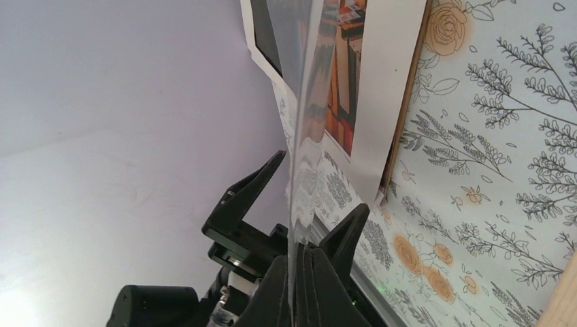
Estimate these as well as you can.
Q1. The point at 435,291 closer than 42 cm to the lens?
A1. Yes

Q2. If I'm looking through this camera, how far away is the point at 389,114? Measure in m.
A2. 0.219

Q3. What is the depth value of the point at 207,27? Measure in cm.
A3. 51.5

